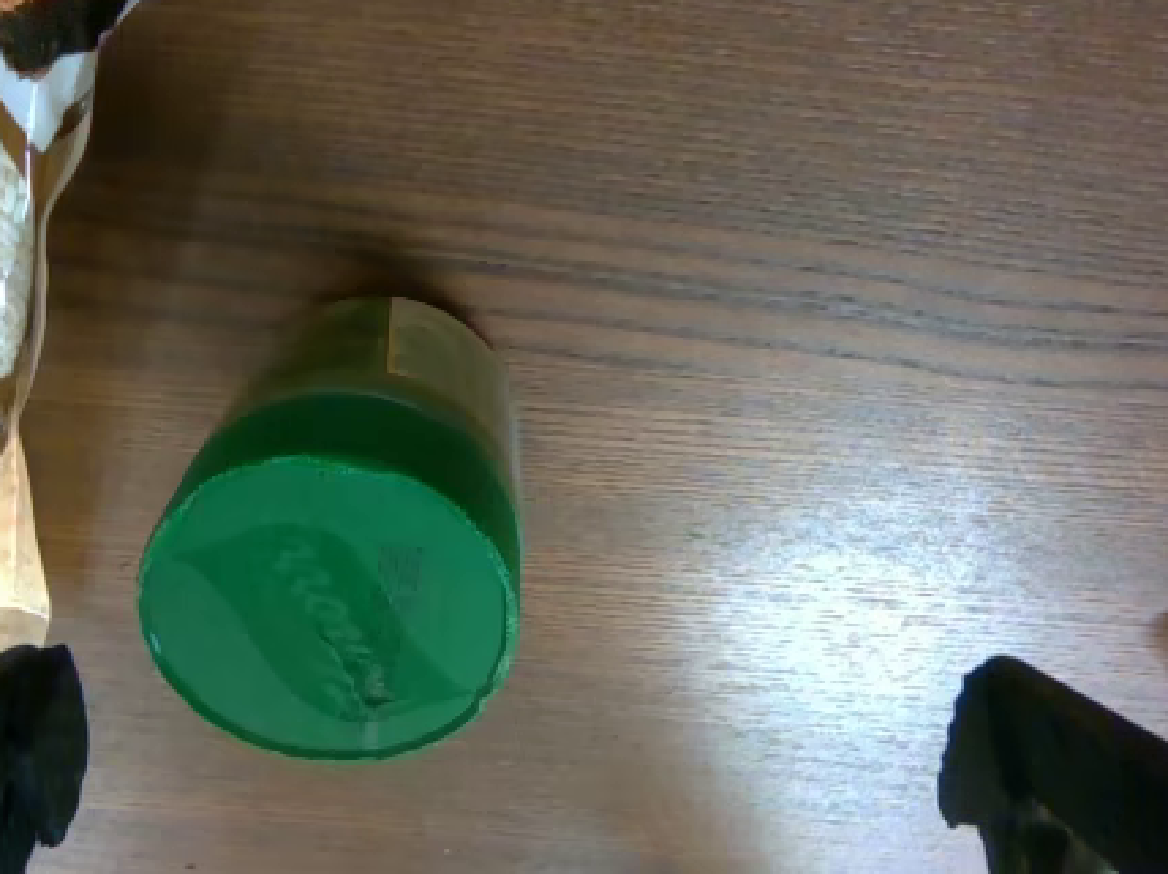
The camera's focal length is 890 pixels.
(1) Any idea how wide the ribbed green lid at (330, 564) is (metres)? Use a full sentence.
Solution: The width across the ribbed green lid at (330, 564) works out to 0.062 metres.
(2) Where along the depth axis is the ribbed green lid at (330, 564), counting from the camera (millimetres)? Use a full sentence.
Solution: The ribbed green lid at (330, 564) appears at a camera distance of 147 millimetres.
